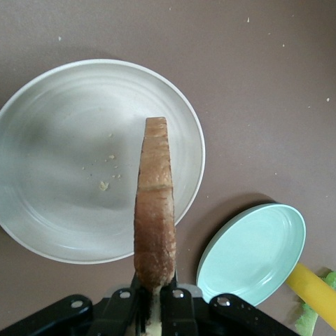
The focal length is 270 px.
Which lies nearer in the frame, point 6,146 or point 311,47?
point 6,146

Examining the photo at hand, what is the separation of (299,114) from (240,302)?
1.026 ft

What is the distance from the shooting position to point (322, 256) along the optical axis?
1.734 feet

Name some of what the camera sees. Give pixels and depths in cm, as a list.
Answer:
- slice (155,210): 12.0 cm
- plate (53,175): 24.5 cm

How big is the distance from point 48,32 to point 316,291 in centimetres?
51.6

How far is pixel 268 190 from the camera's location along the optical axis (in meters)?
0.388

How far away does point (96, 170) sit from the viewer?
0.261 m

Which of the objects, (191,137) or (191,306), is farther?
(191,137)

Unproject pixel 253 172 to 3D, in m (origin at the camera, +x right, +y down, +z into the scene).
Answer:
(0.114, 0.006, 0.361)

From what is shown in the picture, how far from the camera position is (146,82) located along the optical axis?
9.48 inches

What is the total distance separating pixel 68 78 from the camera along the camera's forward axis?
0.214m

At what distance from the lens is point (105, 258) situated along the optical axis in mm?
286

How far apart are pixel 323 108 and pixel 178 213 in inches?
10.02

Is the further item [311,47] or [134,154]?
[311,47]

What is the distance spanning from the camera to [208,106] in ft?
0.966

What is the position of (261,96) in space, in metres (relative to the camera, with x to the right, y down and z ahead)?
(0.111, -0.085, 0.319)

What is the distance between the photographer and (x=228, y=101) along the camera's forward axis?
0.995ft
